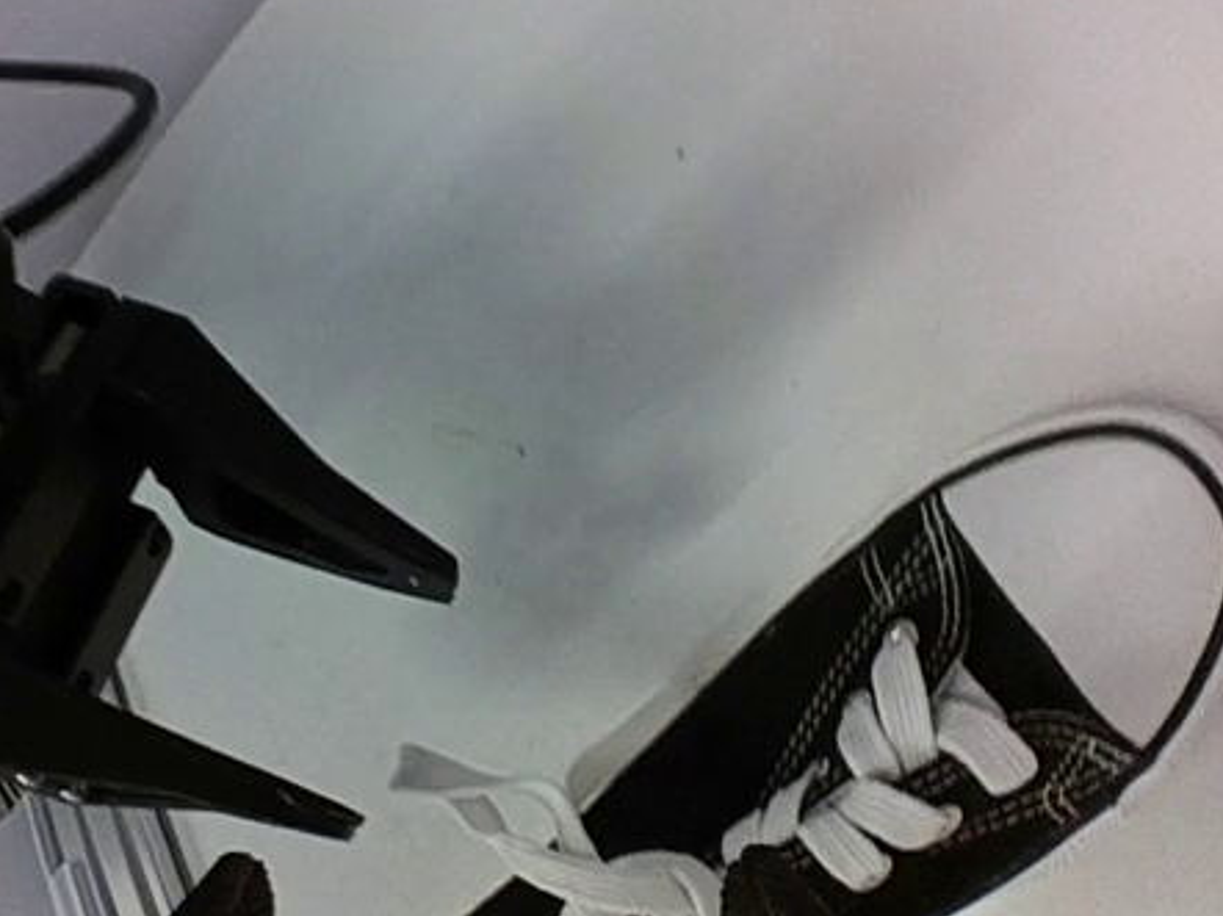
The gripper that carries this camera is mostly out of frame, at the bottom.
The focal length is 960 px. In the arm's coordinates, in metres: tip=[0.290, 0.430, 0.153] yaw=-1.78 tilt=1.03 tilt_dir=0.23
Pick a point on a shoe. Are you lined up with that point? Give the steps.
Shoe: at (1008, 657)
Going straight down, the gripper lands at: (804, 842)
Gap right in the image ≈ 0.041 m
Gap up in the image ≈ 0.031 m
Image right, in the arm's axes = (cos(yaw), sin(yaw)) = (cos(-1.78), sin(-1.78)) = (-0.208, -0.978)
Image up, in the arm's axes = (-sin(yaw), cos(yaw)) = (0.978, -0.208)
Move = gap right * image right + gap up * image up = 0.041 * (-0.208, -0.978) + 0.031 * (0.978, -0.208) = (0.022, -0.047) m
New position = tip + move = (0.290, 0.430) + (0.022, -0.047) = (0.312, 0.383) m
Distance to move = sqrt(0.022^2 + (-0.047)^2) = 0.052 m
Lined up (within 0.02 m)? 0.052 >= 0.02, so no
